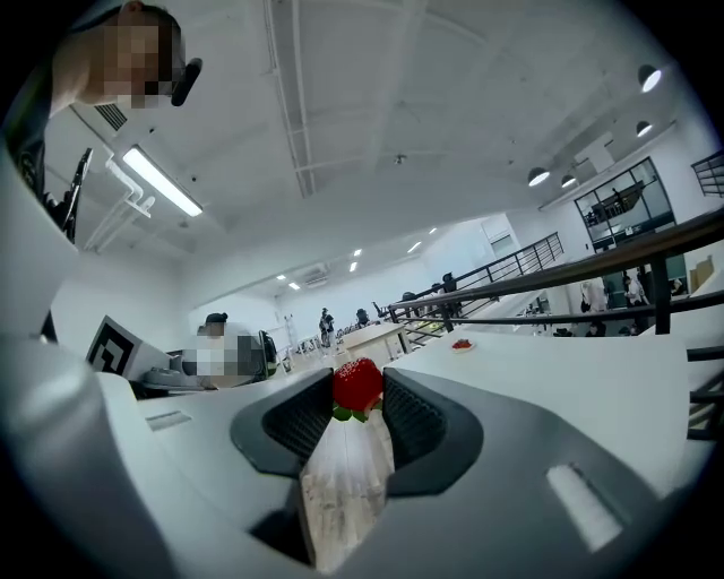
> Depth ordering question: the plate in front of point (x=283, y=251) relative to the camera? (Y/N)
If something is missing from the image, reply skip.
Y
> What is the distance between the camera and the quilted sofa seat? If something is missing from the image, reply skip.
skip
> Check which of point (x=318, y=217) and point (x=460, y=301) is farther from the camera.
point (x=318, y=217)
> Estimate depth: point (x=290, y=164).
approx. 2.11 m
